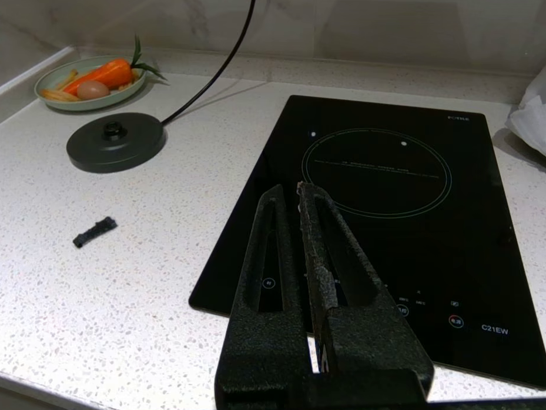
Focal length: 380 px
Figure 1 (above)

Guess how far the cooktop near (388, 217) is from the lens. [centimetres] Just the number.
43.4
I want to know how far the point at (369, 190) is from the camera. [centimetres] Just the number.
46.7
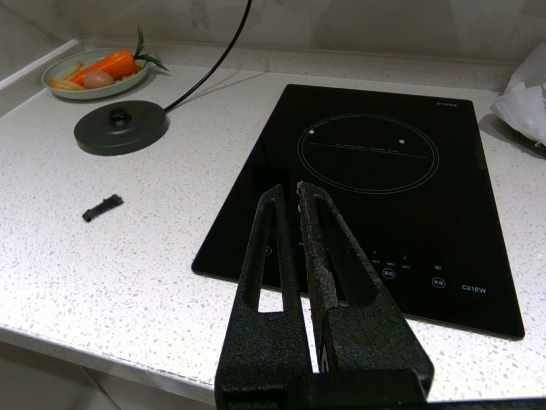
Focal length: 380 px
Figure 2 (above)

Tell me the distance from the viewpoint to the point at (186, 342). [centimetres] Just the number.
33.4
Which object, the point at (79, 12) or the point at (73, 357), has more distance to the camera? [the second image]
point at (79, 12)
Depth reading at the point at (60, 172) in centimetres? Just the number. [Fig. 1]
52.4
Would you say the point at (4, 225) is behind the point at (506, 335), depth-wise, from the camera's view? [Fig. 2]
Yes
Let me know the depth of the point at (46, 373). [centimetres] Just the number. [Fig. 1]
31.8
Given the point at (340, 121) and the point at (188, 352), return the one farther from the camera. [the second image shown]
point at (340, 121)
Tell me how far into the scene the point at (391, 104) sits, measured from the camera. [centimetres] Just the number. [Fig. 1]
62.1
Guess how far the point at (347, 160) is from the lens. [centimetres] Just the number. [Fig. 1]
51.3
